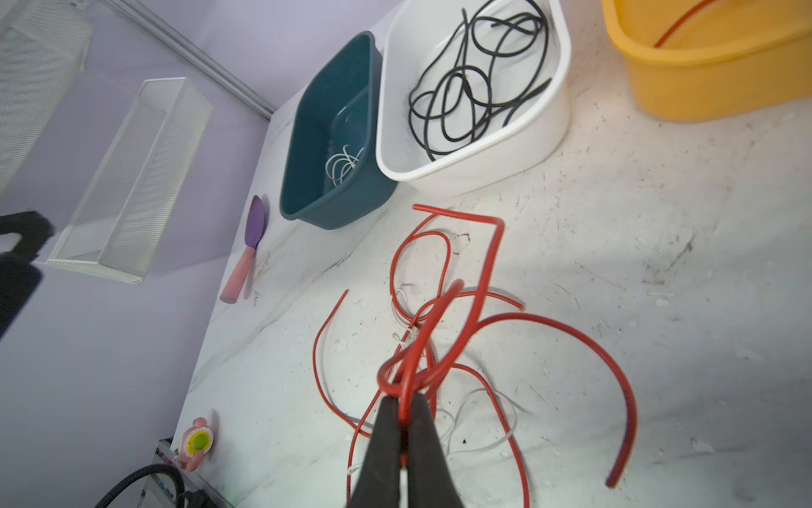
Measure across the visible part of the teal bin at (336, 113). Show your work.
Physical span ≈ 24.6 cm
Edge pixels: (330, 229), (367, 31)
Span in the image = √((367 − 330)² + (229 − 31)²) = 201 px
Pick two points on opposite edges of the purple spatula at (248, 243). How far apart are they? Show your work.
Physical span ≈ 18.7 cm
Edge pixels: (228, 303), (262, 203)
Span in the image = √((262 − 228)² + (303 − 203)²) = 106 px
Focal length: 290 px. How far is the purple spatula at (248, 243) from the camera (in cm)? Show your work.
Distance = focal length × physical span / span in the image = 290 × 18.7 / 106 = 51.2 cm
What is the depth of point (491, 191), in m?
0.253
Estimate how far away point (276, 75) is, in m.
0.685
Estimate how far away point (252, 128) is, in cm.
74.1
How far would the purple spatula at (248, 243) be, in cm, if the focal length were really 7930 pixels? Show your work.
Distance = focal length × physical span / span in the image = 7930 × 18.7 / 106 = 1399.0 cm
